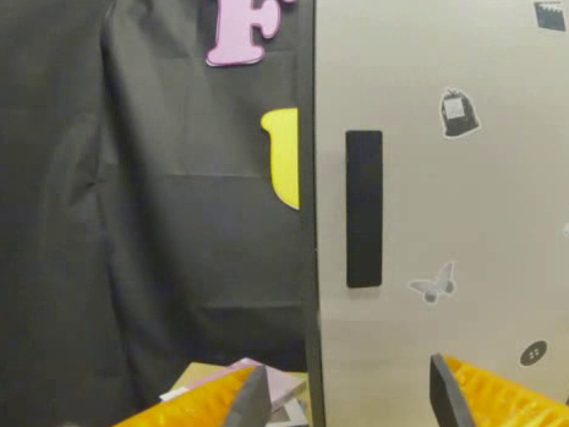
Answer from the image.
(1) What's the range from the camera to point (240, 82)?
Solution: 841 millimetres
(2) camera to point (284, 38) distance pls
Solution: 822 millimetres
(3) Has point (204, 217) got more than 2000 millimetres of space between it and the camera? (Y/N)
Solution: N
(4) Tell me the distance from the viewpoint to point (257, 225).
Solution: 881 millimetres
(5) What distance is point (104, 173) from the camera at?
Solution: 963 millimetres
